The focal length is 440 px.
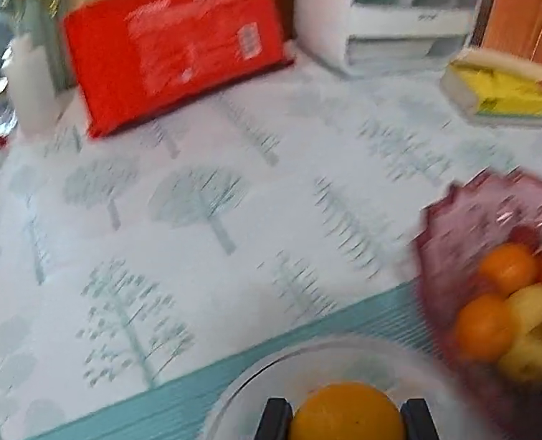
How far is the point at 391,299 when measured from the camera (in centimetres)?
32.8

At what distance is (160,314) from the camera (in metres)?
0.320

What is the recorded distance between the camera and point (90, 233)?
0.383 m

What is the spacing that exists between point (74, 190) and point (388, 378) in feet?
1.158

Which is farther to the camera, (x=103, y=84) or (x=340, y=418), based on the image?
(x=103, y=84)

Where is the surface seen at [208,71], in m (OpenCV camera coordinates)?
(-0.081, -0.185, 0.522)

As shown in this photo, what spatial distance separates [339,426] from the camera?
0.091 m

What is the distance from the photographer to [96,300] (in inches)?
12.95

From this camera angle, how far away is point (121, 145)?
48.3 cm

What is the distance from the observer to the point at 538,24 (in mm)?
1709

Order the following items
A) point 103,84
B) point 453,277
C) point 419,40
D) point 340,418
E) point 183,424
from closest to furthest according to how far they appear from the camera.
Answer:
point 340,418 < point 183,424 < point 453,277 < point 103,84 < point 419,40

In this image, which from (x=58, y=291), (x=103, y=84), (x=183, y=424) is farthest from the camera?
(x=103, y=84)

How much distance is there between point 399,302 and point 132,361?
0.205 meters

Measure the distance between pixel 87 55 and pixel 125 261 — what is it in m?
0.245

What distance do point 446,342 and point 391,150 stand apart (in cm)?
29.1

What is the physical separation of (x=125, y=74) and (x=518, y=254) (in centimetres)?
43.2

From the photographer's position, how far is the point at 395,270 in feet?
1.143

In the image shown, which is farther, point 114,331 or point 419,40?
point 419,40

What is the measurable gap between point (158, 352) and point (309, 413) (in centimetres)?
22.4

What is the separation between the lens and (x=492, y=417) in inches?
7.45

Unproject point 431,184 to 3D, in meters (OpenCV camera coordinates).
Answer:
(0.162, -0.040, 0.433)

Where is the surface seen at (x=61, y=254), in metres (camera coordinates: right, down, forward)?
(-0.190, 0.023, 0.366)
